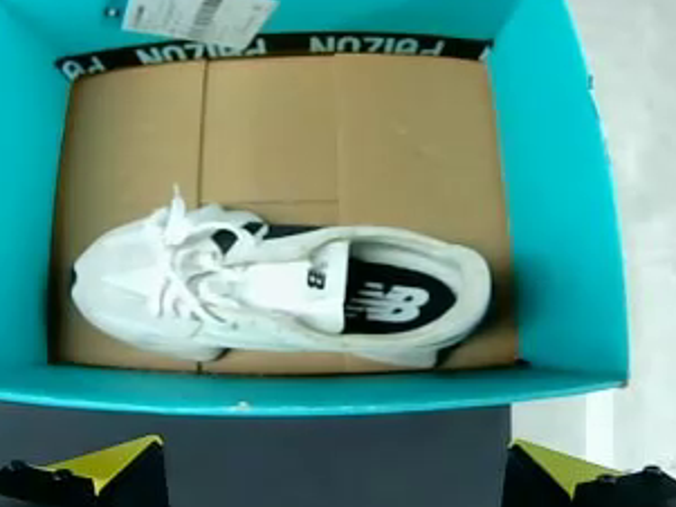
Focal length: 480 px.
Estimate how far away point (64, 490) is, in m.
0.066
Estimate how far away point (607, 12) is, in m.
1.294
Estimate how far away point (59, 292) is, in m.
0.355
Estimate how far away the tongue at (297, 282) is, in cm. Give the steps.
True size ≈ 6.1 cm
Edge pixels: (242, 278), (345, 287)
Size in pixels = √((345 - 242)² + (287 - 278)²) = 103 px
Depth = focal length · true size / size in pixels = 480 · 6.1 / 103 = 28.4 cm
